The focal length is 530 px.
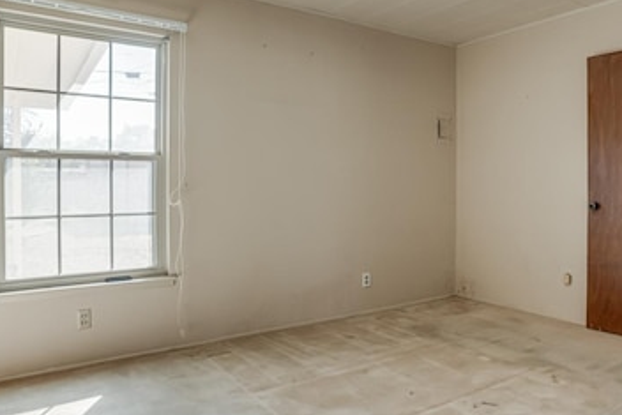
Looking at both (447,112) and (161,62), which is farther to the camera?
(447,112)

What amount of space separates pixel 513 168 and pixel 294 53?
7.39ft

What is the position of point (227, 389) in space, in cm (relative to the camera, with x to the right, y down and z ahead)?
(-46, 105, 325)

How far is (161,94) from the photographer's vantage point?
13.2 feet

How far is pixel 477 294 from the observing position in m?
5.22

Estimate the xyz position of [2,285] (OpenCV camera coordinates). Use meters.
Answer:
(-1.82, 0.46, 3.63)

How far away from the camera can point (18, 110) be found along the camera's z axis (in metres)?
3.65

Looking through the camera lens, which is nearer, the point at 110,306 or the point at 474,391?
the point at 474,391

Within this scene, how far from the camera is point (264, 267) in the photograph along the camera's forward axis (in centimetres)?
442

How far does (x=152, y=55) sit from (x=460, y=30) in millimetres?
2715

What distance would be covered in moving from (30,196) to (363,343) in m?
2.40

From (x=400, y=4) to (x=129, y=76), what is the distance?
6.92ft

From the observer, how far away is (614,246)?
388 centimetres

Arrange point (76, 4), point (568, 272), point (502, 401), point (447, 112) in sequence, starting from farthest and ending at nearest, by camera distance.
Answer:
point (447, 112)
point (568, 272)
point (76, 4)
point (502, 401)

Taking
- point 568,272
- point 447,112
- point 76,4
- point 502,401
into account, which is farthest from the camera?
point 447,112

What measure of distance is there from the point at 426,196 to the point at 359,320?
1.44 meters

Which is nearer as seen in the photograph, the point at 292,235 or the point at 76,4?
the point at 76,4

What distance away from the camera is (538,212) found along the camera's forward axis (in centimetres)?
456

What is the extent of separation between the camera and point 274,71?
4387mm

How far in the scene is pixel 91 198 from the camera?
12.7 ft

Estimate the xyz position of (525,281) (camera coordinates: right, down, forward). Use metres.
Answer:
(1.99, 0.69, 4.69)

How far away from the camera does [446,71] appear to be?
533 centimetres

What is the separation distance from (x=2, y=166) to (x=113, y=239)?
78 cm
